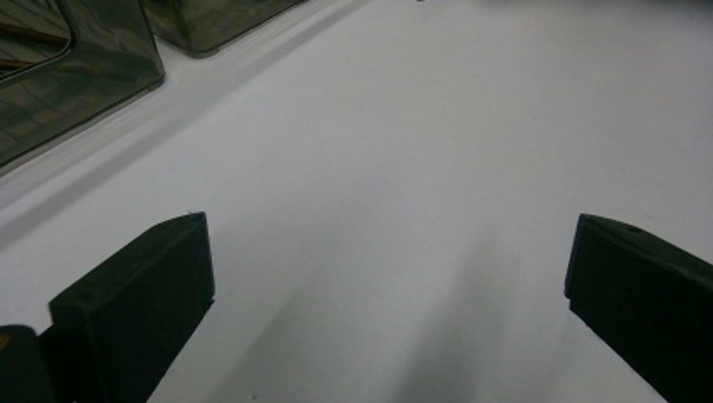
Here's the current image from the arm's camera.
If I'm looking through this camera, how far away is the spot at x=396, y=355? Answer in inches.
4.6 inches
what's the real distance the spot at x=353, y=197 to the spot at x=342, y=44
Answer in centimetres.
11.6 centimetres
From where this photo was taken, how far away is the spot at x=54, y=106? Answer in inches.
5.8 inches
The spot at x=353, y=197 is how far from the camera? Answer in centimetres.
15.3 centimetres
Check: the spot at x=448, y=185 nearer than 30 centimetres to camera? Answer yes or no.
Yes
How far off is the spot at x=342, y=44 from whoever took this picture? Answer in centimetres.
22.1 centimetres
